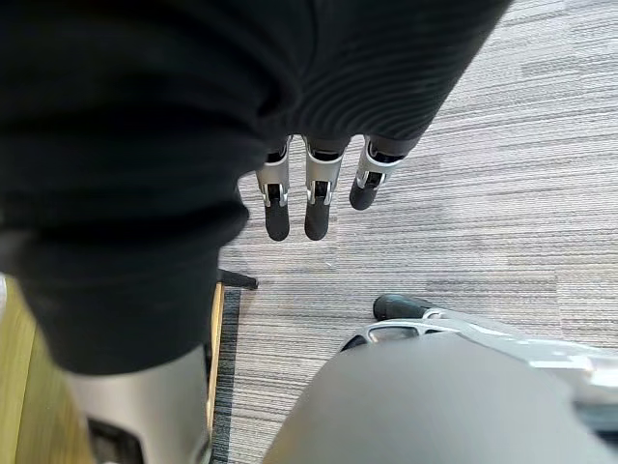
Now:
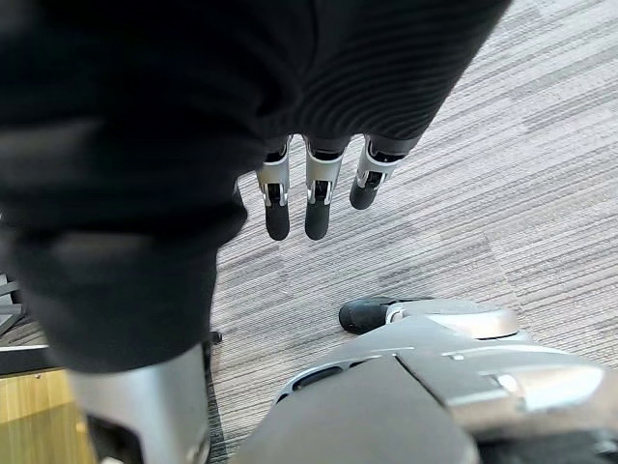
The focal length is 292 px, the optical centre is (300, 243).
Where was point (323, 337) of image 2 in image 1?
[352, 318]
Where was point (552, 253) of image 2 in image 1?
out of view
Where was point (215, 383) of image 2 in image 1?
[240, 323]
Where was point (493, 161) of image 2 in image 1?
[594, 202]
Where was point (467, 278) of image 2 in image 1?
[520, 311]
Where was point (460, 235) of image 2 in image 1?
[529, 265]
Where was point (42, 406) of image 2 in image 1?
hidden
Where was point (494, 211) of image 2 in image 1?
[576, 253]
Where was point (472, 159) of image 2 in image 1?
[572, 191]
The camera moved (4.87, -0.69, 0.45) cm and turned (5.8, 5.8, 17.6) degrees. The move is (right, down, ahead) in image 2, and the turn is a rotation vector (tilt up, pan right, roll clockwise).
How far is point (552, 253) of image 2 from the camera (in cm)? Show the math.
In image 1: out of view, so can't triangulate
Depth by eye ≈ 45.6 cm
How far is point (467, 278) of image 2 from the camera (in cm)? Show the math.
In image 1: (520, 311)
Lens distortion: small
Corrected for the turn = (520, 311) rotated by (-5.8, -5.8, -17.6) degrees = (494, 274)
Shift in x = 494 - 467 = 27 px
Pixels from centre = 494 - 300 = 194 px
Depth = (focal length · move right - pixels from centre · move ahead) / shift = (292 · 4.87 - 194 · 0.45) / 27 = (1422.04 - 87.3) / 27 = 1334.74 / 27 = 49.4 cm
